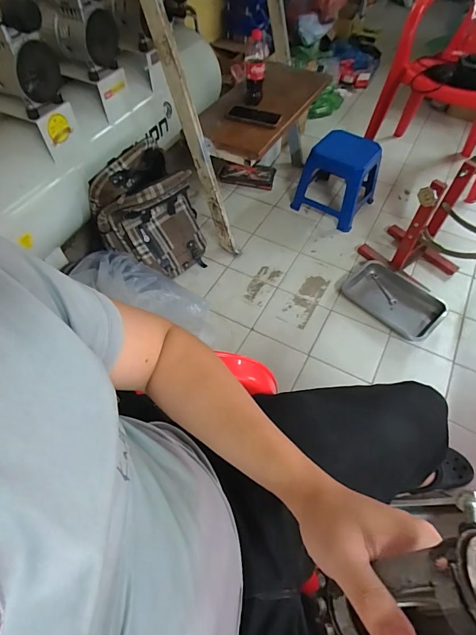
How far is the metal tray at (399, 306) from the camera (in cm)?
125.6
